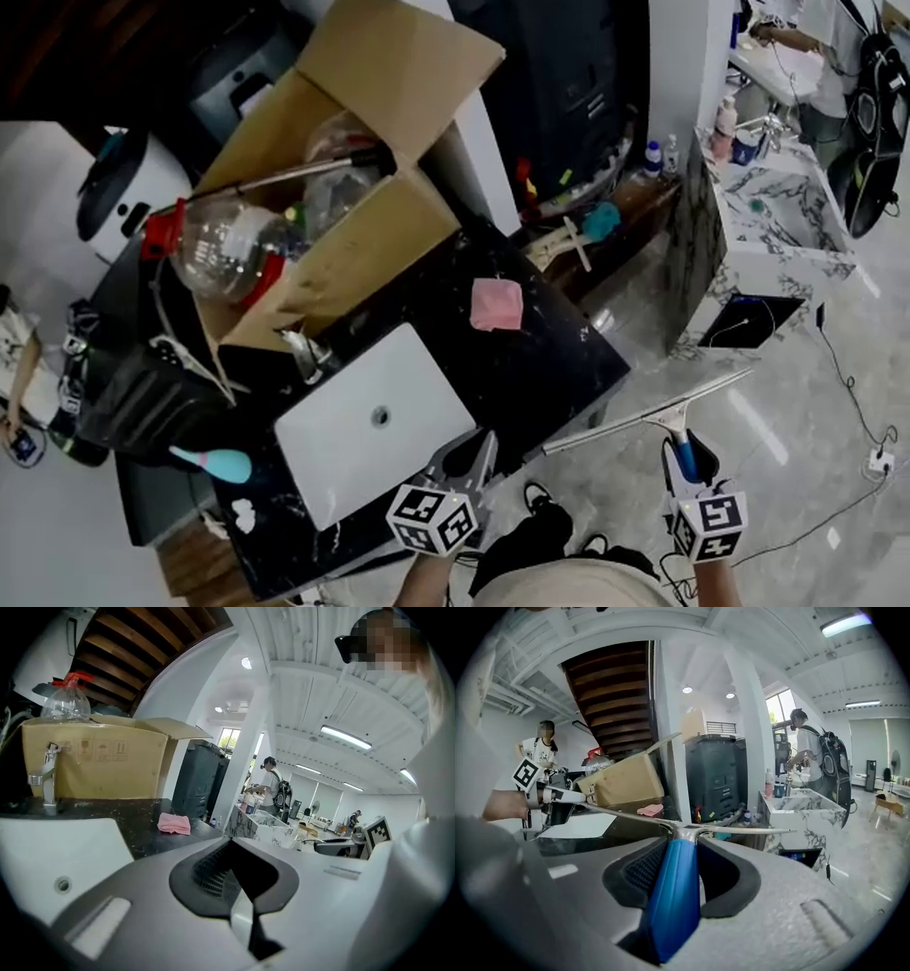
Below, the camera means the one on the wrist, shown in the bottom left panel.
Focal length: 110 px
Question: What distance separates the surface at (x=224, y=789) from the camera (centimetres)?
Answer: Approximately 143.5 centimetres.

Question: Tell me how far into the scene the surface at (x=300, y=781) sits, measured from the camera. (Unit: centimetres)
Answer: Approximately 440.3 centimetres.

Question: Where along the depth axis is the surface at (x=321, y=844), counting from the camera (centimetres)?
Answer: Approximately 19.8 centimetres.

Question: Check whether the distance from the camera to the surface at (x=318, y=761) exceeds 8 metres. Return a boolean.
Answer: False

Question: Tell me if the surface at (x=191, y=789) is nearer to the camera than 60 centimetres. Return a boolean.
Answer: False

